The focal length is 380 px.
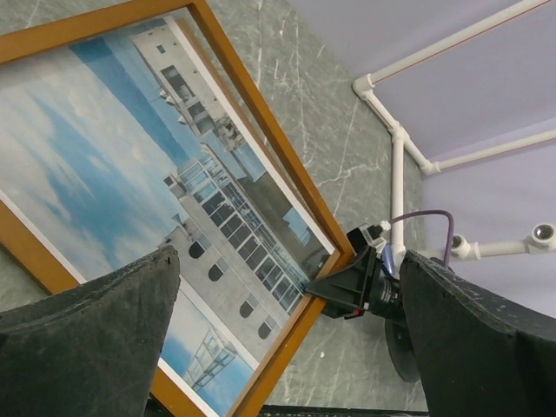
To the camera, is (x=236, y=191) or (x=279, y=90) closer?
(x=236, y=191)

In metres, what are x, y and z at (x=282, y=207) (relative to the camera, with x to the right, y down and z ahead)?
(0.008, -0.002, 0.535)

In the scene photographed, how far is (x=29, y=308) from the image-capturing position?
0.293 ft

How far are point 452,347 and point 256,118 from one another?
1.602 ft

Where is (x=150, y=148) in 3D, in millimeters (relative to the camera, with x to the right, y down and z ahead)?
(-141, -68, 431)

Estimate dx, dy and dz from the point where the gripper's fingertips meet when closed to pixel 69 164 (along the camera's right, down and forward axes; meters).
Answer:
(-0.200, -0.060, 0.217)

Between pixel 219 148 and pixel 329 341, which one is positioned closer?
pixel 219 148

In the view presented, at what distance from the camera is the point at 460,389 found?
0.088m

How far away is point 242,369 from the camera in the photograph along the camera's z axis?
1.418 ft

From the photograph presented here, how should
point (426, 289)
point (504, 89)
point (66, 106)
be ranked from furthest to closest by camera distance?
1. point (504, 89)
2. point (66, 106)
3. point (426, 289)

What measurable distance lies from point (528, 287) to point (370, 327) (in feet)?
1.354

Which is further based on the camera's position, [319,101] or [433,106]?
[433,106]

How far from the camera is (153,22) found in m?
0.441

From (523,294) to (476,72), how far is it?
51.2 centimetres

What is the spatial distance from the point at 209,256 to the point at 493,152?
0.876 meters

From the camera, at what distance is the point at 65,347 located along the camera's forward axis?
3.18 inches

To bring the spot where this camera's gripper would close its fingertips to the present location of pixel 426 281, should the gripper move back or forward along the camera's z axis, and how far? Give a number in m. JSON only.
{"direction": "back", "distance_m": 0.036}

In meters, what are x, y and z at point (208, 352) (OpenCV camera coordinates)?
(-0.075, 0.156, 0.410)

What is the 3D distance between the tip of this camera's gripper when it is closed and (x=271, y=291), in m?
0.352

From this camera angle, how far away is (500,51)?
752 mm

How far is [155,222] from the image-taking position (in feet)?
1.351

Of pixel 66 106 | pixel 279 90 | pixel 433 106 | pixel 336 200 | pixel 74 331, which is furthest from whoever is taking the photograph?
pixel 433 106

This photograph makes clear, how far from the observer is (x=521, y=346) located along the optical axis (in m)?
0.063

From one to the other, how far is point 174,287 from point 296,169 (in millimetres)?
407

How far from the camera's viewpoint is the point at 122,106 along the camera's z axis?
1.371 ft

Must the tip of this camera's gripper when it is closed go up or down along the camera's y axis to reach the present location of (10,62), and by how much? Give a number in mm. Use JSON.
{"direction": "up", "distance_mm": 141}

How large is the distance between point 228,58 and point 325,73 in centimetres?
35.0
